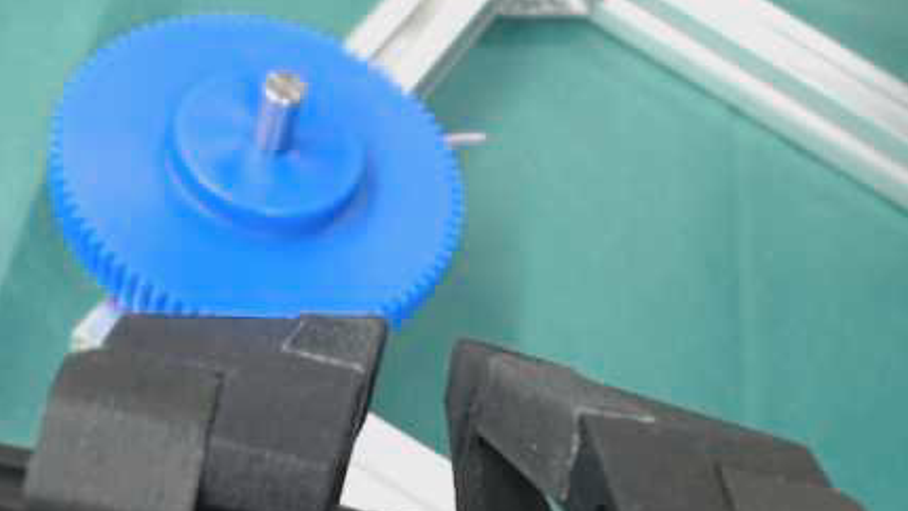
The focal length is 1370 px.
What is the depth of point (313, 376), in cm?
13.7
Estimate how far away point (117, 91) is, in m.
0.377
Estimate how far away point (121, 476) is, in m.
0.123
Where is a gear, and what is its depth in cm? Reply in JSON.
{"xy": [207, 199], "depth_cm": 36.0}
